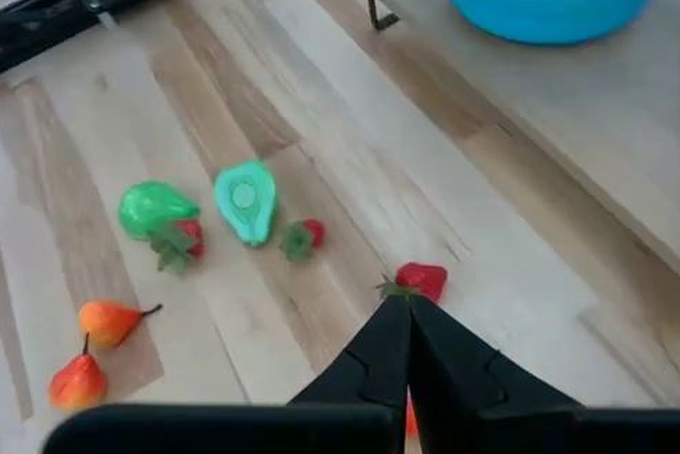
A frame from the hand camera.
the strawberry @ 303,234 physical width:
33 mm
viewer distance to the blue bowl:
279 mm
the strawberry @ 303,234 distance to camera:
317 mm
